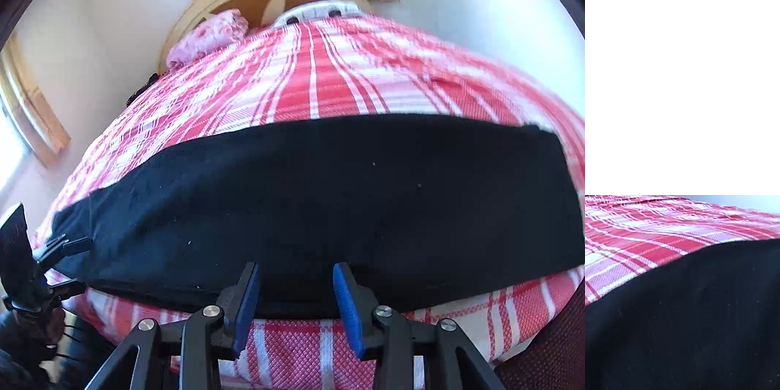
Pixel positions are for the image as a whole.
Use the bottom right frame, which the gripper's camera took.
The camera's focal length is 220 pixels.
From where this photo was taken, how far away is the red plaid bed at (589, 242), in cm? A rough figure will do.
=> Looks like 38 cm.
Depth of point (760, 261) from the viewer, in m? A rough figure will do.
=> It's 0.23 m away.
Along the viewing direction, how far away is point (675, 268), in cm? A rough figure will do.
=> About 20 cm from the camera.
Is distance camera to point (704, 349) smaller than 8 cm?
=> nope
